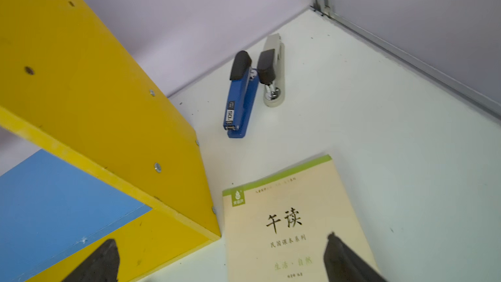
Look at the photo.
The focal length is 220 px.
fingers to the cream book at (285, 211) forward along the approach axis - 14.6cm
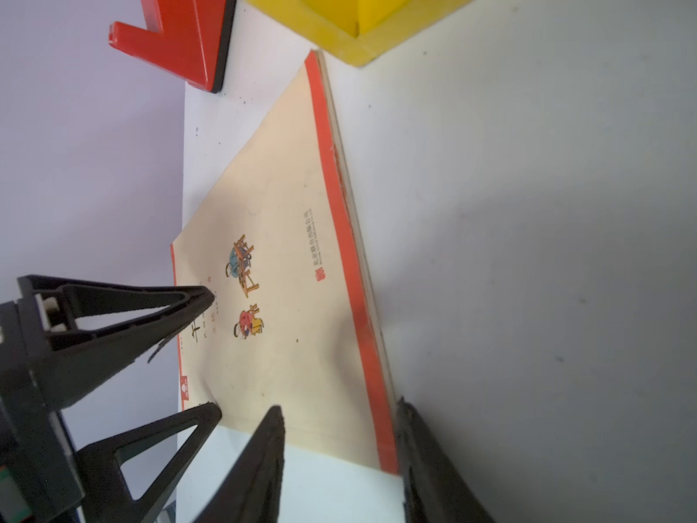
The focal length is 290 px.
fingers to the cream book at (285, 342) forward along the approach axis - 5.4cm
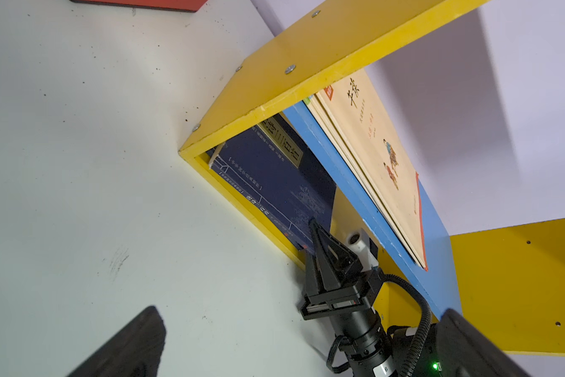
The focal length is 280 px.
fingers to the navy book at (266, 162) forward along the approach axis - 24.8cm
